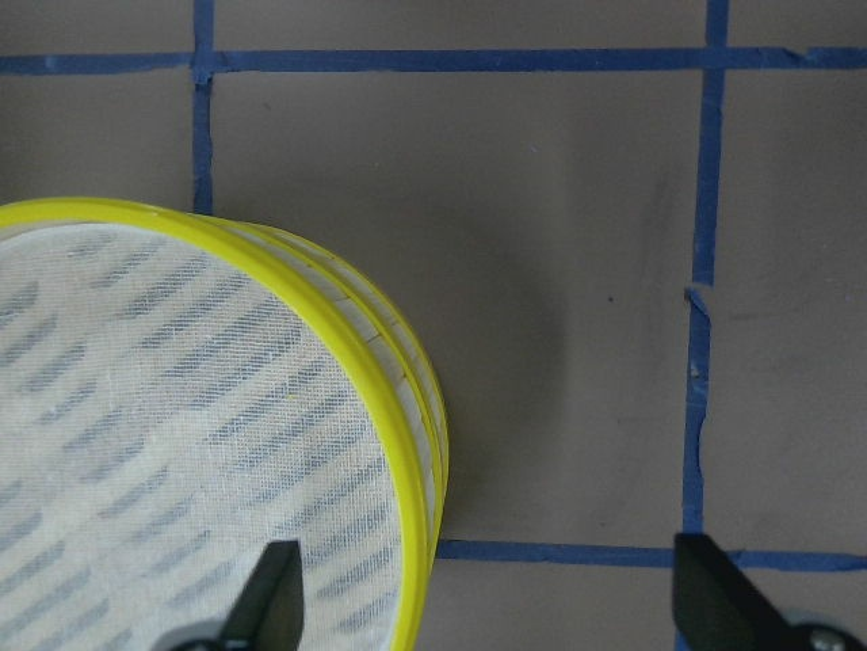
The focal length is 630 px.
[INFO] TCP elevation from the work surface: 6.0 inches.
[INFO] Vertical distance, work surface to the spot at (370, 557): 3.5 inches.
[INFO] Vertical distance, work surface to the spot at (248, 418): 3.4 inches.
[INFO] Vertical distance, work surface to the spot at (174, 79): 0.0 inches.
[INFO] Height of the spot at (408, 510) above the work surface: 5.0 inches.
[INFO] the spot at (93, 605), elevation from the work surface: 3.5 inches.
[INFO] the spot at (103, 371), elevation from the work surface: 3.4 inches.
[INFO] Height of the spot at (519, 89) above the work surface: 0.0 inches.
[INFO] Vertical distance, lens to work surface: 12.1 inches.
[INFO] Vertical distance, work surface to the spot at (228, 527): 3.4 inches.
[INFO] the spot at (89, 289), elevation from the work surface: 3.5 inches.
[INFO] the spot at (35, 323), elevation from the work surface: 3.5 inches.
